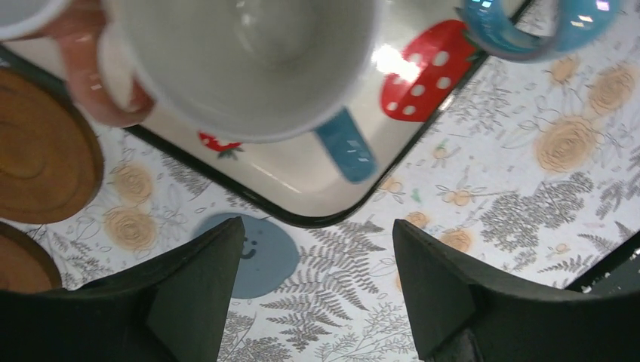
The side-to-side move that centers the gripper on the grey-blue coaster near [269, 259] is 4.0 cm left.
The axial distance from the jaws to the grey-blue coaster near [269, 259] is 4.1 cm.
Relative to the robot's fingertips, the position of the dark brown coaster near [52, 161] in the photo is higher.
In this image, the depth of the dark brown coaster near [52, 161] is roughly 21.8 cm.
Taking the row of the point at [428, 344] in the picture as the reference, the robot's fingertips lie above it.
